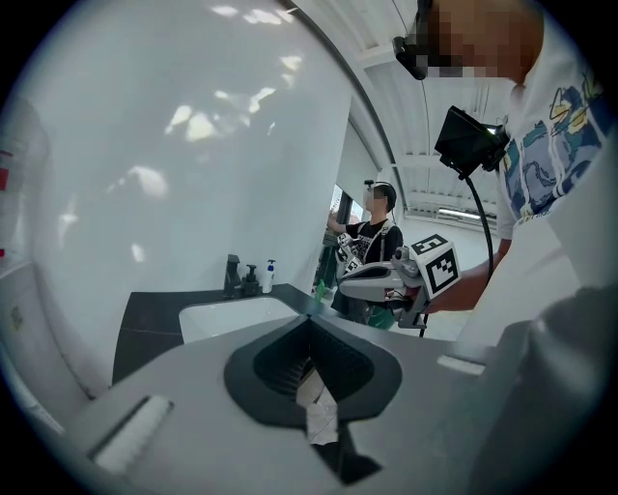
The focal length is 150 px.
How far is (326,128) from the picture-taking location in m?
0.913

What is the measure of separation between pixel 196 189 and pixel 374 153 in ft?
8.894

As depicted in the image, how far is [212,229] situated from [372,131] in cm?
235.7

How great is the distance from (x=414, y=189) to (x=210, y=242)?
15.080 ft

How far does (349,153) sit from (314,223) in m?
1.328

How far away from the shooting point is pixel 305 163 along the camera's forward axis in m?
0.837

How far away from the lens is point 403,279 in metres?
0.199

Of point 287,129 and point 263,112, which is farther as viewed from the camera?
point 287,129

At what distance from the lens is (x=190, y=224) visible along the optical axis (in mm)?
469

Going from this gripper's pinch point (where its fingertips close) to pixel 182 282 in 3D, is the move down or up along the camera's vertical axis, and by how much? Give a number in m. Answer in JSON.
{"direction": "down", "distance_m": 0.098}

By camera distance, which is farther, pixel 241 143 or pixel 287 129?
pixel 287 129

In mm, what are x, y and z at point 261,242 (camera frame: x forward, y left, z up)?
(727, 246, 17)

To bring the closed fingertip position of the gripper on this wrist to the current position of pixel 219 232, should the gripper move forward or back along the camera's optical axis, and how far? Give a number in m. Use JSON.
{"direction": "forward", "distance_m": 0.452}

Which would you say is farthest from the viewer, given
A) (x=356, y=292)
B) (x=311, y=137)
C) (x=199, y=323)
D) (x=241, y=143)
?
(x=311, y=137)

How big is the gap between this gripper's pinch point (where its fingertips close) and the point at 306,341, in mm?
25

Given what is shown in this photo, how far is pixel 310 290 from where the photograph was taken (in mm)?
1130

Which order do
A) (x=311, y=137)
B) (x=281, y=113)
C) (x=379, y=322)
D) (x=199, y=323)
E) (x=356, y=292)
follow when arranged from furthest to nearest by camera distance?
1. (x=379, y=322)
2. (x=311, y=137)
3. (x=281, y=113)
4. (x=199, y=323)
5. (x=356, y=292)

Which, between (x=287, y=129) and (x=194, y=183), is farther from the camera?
(x=287, y=129)

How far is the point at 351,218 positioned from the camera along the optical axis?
2017 millimetres

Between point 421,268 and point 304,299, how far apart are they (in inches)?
26.60

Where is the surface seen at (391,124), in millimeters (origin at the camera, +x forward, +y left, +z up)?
(1654, -1250, 1845)

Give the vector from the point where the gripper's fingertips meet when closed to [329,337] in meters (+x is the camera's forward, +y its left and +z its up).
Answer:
(-0.031, -0.004, -0.002)

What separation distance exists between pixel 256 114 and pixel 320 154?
1.640 ft

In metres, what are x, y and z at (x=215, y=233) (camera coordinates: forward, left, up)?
(0.550, 0.392, 0.051)

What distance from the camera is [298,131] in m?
0.740

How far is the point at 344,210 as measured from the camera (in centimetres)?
187.7

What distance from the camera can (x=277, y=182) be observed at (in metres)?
0.725
